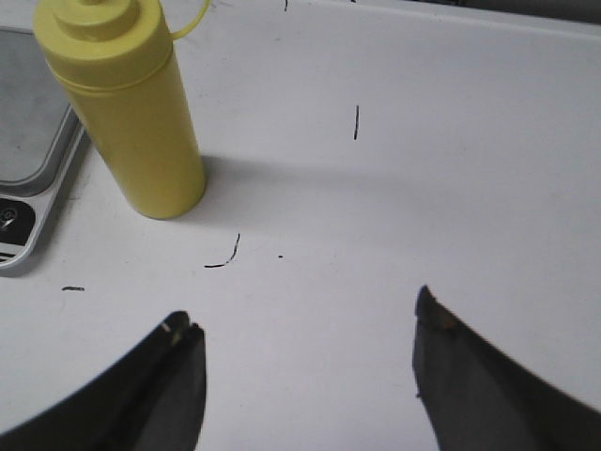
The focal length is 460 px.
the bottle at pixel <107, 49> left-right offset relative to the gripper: Left 0.093 m
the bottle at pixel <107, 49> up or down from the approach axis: Up
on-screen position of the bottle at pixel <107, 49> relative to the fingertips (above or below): Above
